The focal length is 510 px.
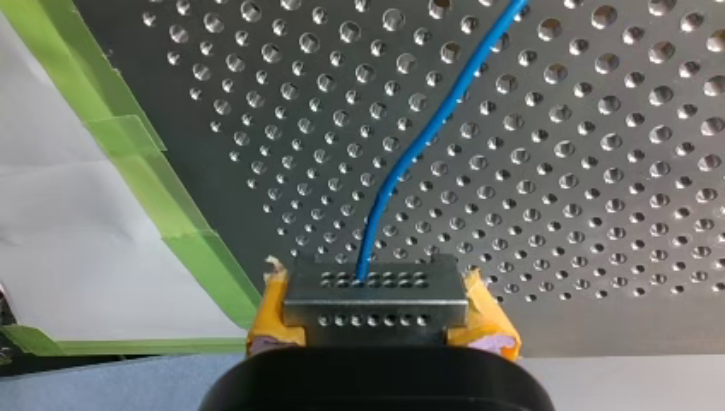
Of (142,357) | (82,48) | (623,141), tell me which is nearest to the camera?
(623,141)

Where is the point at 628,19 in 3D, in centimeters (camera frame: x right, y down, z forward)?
(10.2, -7.7, 19.9)

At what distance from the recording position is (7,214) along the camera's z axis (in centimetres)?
38.7

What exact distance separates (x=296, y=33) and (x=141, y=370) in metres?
0.41

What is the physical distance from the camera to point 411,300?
0.11 metres

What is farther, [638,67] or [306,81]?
[306,81]

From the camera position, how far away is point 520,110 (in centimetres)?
23.5

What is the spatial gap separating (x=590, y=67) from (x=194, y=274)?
0.975 feet

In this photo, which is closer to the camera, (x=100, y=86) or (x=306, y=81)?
(x=306, y=81)

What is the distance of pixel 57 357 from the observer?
0.56 meters

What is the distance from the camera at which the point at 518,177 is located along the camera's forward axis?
10.32 inches

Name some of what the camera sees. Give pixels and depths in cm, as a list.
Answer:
- perforated counter [601,172]: 25.0 cm

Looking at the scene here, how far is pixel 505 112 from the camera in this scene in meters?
0.24

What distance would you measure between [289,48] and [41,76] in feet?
0.48

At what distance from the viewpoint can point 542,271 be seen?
306 mm

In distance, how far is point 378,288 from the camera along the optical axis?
0.12 meters

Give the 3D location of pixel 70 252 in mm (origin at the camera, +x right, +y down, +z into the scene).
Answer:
(-228, 25, 402)

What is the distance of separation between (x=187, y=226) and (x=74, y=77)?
0.368ft
